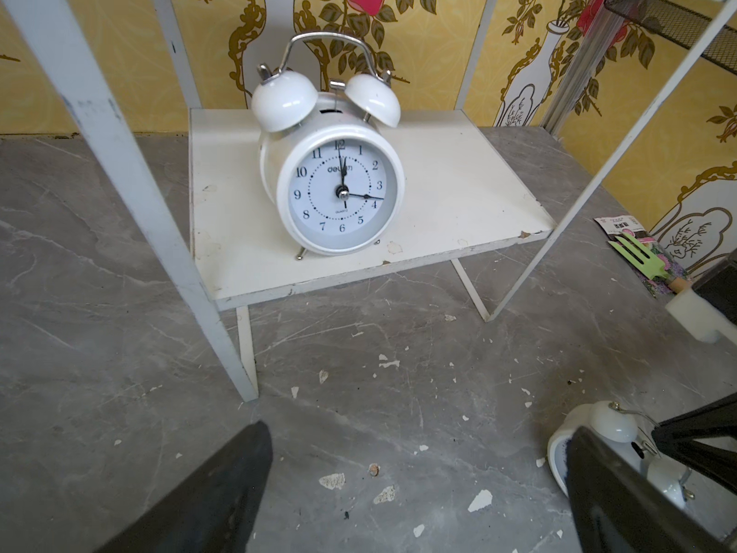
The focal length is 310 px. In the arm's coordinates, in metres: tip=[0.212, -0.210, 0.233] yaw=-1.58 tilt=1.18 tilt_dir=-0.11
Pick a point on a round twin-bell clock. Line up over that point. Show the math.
Round twin-bell clock: at (333, 177)
Going straight down, the gripper lands at: (351, 506)
Gap right in the picture ≈ -0.042 m
Gap up in the picture ≈ 0.127 m
Picture right, in the arm's axes = (cos(yaw), sin(yaw)) = (cos(-1.58), sin(-1.58)) = (-0.009, -1.000)
Picture up, in the arm's axes = (-sin(yaw), cos(yaw)) = (1.000, -0.009)
Move = gap right × picture right + gap up × picture up = -0.042 × (-0.009, -1.000) + 0.127 × (1.000, -0.009) = (0.127, 0.041) m
Goal = tip + move = (0.212, -0.210) + (0.127, 0.041) = (0.339, -0.169) m
Length of the move = √(0.127² + 0.041²) = 0.133 m
Already lined up (within 0.02 m)? 0.133 ≥ 0.02, so no
